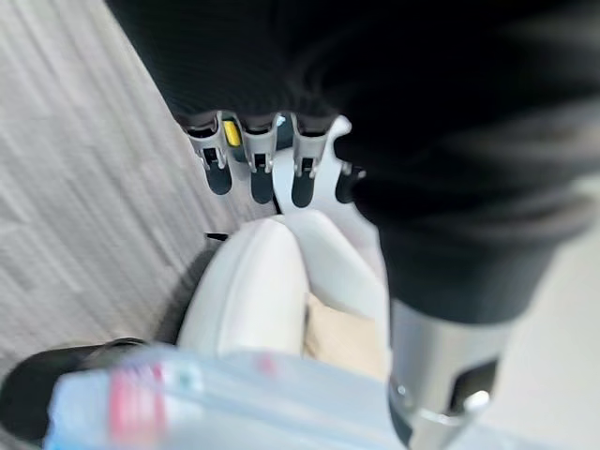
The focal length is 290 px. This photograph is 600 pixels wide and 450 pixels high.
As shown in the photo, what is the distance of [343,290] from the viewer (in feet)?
3.31

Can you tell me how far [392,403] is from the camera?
0.287 ft

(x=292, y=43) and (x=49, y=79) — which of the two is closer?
(x=292, y=43)

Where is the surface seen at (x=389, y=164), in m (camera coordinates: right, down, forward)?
(0.018, -0.016, 0.062)

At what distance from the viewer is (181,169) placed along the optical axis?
95.8cm

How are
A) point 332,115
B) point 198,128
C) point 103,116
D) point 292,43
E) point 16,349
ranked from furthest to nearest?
point 103,116
point 16,349
point 198,128
point 332,115
point 292,43

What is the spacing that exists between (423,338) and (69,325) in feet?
2.47

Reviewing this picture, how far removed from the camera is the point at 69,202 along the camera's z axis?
634 millimetres

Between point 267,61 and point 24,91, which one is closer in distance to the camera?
point 267,61

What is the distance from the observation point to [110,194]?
721 millimetres

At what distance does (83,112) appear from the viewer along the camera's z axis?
0.69 meters

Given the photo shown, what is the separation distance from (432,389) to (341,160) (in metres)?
0.06

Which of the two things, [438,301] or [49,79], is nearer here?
[438,301]

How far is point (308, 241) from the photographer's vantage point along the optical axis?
36.60 inches

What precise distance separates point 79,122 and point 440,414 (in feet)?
2.88

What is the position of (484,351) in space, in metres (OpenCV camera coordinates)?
(0.041, 0.025, 0.068)

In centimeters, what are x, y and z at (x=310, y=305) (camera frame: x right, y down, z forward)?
(1.4, 18.8, 86.7)

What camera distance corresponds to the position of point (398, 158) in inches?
2.37

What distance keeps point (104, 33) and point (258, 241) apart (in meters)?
0.67

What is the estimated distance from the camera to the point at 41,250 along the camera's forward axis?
1.885ft

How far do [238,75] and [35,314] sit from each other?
0.71 meters

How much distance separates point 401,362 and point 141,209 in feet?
2.85

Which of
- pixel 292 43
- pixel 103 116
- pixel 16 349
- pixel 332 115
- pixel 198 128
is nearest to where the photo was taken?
pixel 292 43
